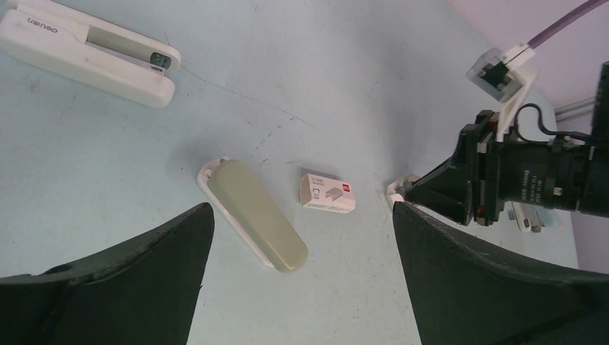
To get my fingers lined up with the white stapler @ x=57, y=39, which way and how far do I move sideways in metres? Round it.

0.16 left

